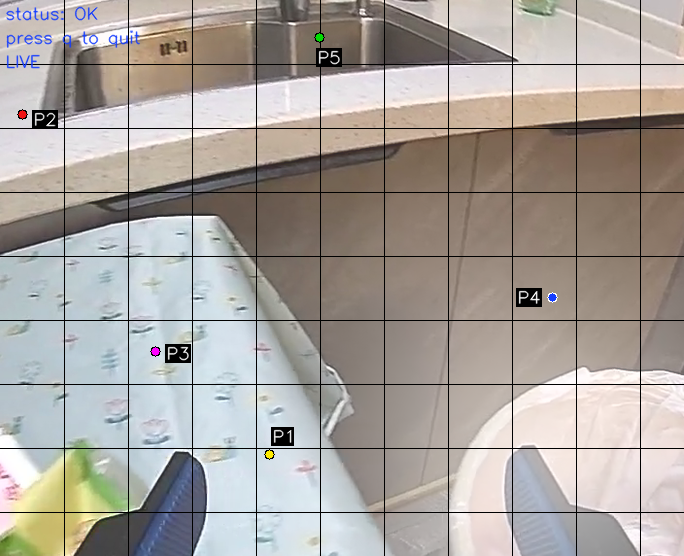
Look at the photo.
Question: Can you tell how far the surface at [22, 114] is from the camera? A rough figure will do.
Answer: ~57 cm

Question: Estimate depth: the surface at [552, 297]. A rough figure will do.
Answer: ~86 cm

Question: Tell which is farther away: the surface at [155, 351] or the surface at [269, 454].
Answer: the surface at [155, 351]

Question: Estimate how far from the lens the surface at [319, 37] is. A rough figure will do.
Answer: ~94 cm

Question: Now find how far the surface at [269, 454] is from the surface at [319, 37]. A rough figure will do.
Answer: ~80 cm

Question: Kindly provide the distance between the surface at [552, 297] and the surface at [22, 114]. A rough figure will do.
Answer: ~75 cm

